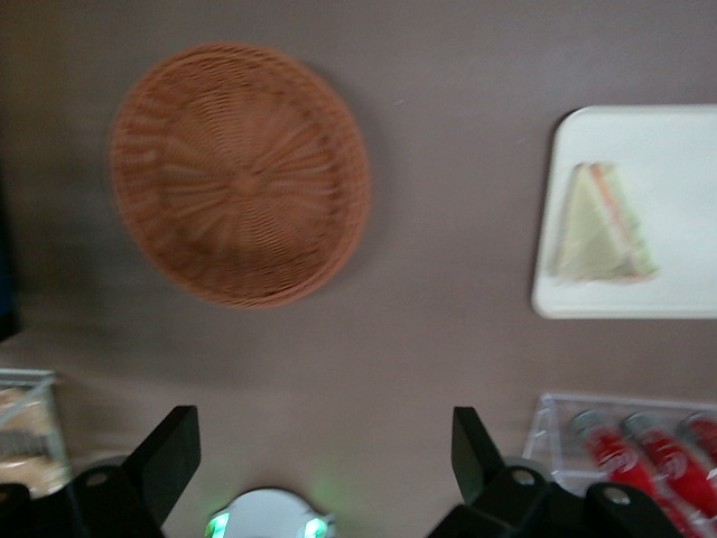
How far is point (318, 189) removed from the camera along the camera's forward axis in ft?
1.717

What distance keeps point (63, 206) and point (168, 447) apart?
555mm

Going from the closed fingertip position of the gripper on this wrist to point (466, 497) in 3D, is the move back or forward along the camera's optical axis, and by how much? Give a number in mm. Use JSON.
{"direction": "back", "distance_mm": 36}

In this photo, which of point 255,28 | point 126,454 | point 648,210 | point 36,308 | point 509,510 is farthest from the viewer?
point 126,454

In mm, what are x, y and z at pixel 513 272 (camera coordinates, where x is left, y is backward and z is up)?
(-200, -570, 3)

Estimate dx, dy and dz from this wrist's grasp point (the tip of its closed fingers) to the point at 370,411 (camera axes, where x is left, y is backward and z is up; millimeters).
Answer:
(-25, -492, -154)

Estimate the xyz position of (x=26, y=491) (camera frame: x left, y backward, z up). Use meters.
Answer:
(0.087, -0.113, -0.056)

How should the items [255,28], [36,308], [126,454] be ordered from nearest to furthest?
[255,28] < [36,308] < [126,454]

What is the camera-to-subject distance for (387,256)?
0.565 metres

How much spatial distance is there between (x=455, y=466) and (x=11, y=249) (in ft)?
2.178

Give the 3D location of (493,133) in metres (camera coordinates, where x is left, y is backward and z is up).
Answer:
(-0.155, -0.508, 0.165)

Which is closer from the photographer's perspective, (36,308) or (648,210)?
(648,210)

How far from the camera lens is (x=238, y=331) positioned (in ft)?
2.006

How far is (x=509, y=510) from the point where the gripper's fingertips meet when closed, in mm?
83

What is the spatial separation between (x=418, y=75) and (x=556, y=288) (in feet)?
1.052

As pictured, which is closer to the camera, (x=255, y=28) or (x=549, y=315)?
(x=255, y=28)

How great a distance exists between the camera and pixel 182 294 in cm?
59.2

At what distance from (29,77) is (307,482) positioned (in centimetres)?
67.2

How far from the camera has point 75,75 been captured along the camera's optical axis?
0.497 m

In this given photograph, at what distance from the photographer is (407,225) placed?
55.0 centimetres

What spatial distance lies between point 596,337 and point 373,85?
44.9 centimetres

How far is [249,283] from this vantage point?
0.549 meters

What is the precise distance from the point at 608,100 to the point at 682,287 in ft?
0.890

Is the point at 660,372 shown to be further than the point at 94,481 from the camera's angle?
Yes

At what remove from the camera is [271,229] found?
1.785 ft

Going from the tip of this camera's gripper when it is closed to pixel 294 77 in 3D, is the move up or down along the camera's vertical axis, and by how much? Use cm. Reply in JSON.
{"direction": "up", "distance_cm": 25.4}

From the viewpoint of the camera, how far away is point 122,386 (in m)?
0.649
